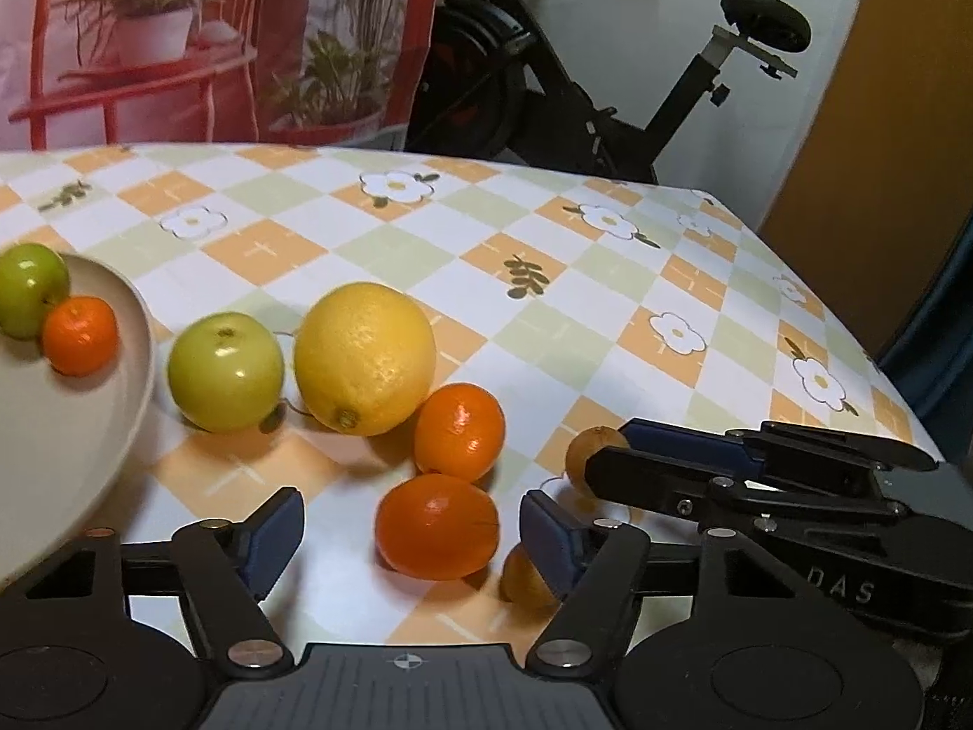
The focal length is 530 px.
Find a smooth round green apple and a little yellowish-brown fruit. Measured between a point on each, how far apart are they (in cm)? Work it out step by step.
Smooth round green apple: at (226, 370), depth ~ 18.3 cm
Little yellowish-brown fruit: at (522, 580), depth ~ 16.9 cm
Gap in the image plane ~ 12.8 cm
Depth gap = 18.3 - 16.9 = 1.4 cm
Total distance = sqrt(gap in the image plane**2 + depth gap**2) = sqrt(12.8**2 + 1.4**2) = 12.9 cm
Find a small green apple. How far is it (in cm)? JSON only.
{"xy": [28, 289], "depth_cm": 19.1}
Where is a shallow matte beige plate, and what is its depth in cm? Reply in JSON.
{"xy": [38, 463], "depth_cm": 17.0}
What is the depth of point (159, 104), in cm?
71.3
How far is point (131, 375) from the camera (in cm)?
20.4
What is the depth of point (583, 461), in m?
0.178
